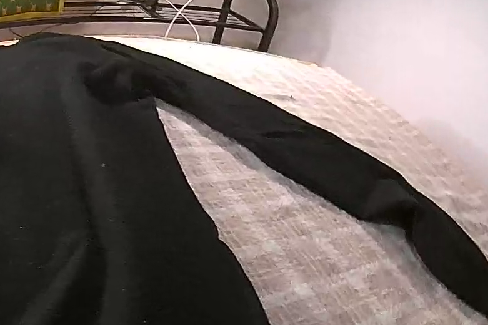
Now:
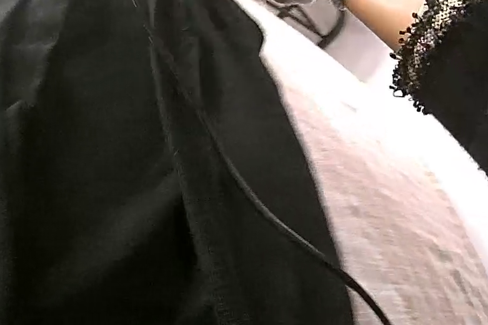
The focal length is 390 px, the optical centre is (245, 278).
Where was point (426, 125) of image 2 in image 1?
[396, 70]
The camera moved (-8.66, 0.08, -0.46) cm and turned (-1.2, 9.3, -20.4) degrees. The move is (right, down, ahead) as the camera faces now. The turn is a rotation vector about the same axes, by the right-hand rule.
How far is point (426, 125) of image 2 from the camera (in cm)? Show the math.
In image 1: (396, 70)
Lens distortion: too large to triangulate
Depth by eye ≈ 113.4 cm
